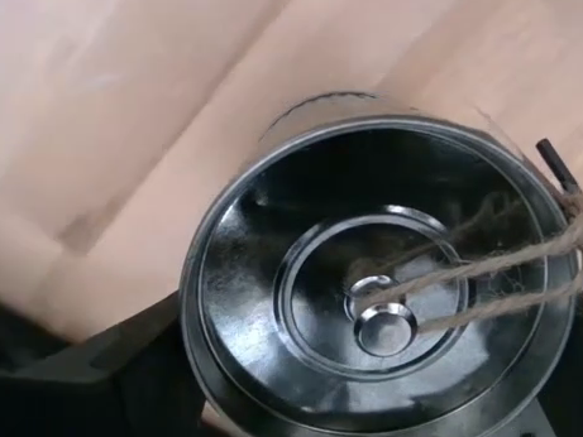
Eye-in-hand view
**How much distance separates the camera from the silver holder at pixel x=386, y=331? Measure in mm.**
75

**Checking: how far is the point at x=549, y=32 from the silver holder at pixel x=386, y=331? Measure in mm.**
150

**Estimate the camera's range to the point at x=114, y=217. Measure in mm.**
188

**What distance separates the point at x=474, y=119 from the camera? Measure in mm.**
167

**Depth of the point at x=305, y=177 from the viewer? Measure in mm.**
73

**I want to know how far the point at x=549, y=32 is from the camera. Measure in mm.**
154

